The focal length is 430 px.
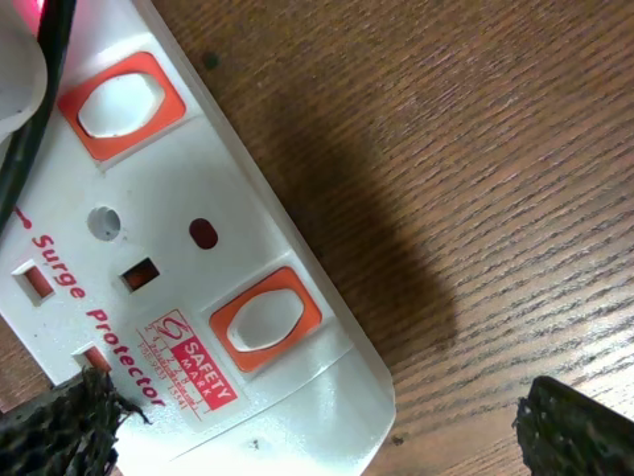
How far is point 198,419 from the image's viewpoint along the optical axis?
0.100 meters

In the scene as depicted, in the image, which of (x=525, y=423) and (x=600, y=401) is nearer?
(x=525, y=423)

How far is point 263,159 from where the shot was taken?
0.112 m

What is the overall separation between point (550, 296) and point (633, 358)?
29 millimetres

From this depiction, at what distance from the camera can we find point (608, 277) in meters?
0.110

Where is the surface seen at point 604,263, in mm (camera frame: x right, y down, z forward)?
(75, 7, 110)

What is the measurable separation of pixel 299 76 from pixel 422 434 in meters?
0.105

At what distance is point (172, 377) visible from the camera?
0.326 ft

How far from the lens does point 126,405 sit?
101 millimetres

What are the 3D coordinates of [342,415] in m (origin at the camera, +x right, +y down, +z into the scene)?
(0.006, 0.041, 0.100)

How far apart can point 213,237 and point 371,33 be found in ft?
0.204

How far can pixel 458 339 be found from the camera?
0.384ft

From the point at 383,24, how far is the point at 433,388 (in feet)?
0.319

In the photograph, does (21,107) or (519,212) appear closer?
(21,107)

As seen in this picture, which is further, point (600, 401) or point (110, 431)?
point (600, 401)

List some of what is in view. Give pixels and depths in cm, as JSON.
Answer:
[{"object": "socket", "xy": [189, 159], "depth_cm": 9.4}]

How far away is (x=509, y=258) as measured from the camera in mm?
112

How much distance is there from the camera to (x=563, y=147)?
10.5 centimetres
